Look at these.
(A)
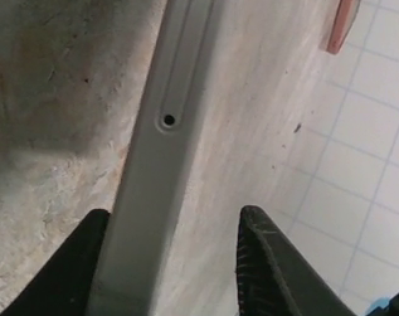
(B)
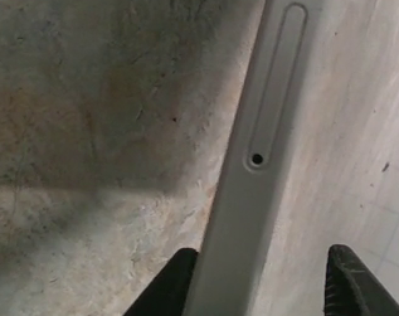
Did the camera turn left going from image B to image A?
No
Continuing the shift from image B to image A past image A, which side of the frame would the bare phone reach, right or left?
Left
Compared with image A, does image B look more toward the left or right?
Left
